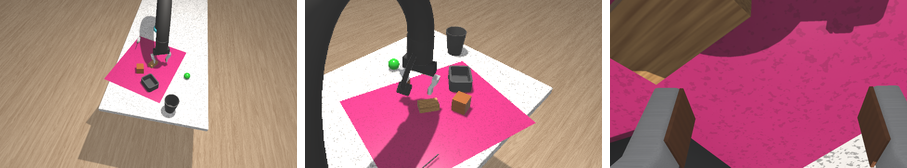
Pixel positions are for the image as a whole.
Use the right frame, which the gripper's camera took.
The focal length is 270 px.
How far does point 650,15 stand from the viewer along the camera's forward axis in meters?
0.099

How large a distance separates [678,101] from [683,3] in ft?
0.113

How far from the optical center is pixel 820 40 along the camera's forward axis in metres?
0.136

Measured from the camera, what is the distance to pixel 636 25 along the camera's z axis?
10.2 cm

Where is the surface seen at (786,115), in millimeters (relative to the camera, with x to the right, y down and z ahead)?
(19, 21, 186)

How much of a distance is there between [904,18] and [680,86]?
12.8 centimetres

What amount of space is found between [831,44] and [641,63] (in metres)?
0.092

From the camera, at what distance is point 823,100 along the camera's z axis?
17.3 cm

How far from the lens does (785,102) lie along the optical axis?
0.574 ft

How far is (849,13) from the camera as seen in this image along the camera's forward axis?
123mm

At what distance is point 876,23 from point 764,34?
54 mm

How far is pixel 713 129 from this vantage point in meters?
0.200

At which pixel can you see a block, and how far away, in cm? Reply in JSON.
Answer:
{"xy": [671, 15], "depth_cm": 9.9}

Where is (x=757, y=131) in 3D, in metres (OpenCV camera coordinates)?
(-0.001, 0.036, 0.202)

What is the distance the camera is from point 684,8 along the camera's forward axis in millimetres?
96
